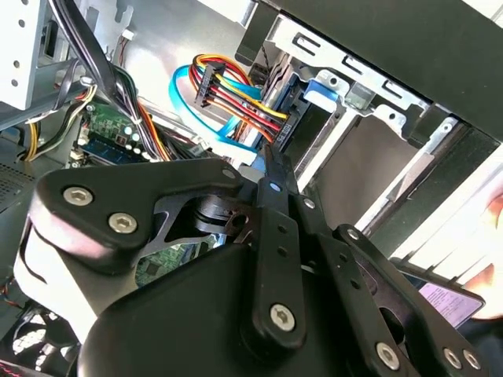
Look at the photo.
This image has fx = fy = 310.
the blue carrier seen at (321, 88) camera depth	15.4 centimeters
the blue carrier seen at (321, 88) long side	1.7 centimeters
